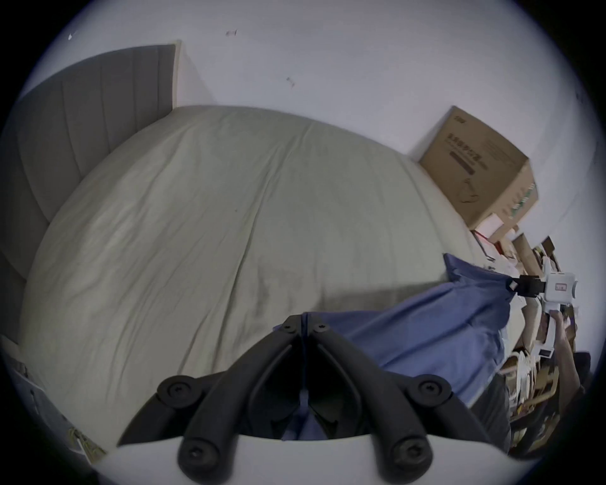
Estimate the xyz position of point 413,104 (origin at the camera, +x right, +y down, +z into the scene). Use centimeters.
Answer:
(60.9, -76.8, 66.9)

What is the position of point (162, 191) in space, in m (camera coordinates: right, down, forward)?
(-0.262, -0.096, 0.260)

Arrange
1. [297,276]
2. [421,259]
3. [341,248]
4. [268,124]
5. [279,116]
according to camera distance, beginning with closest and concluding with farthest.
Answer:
1. [297,276]
2. [341,248]
3. [421,259]
4. [268,124]
5. [279,116]

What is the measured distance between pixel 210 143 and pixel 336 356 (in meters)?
0.53

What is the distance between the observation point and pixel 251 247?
25.0 centimetres

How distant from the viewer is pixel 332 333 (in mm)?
82

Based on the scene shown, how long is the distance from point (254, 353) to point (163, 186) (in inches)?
13.97

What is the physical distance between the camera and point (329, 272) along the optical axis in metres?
0.26

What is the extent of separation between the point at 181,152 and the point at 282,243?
362mm

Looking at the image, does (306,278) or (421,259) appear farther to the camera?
(421,259)

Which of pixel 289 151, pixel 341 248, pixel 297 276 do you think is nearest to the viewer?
pixel 297 276

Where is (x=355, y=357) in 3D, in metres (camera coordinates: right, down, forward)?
(0.022, 0.048, 0.064)

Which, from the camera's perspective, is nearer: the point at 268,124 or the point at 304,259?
the point at 304,259

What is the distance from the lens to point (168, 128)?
1.376ft

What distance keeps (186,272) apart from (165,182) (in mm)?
212

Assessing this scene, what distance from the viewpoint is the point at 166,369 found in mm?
126

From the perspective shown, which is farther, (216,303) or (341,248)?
(341,248)

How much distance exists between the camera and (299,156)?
0.45 meters

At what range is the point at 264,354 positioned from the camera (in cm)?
6.7

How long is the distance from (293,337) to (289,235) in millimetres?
210

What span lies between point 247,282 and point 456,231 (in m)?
0.72

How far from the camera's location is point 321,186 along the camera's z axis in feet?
1.27

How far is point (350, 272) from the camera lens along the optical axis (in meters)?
0.27
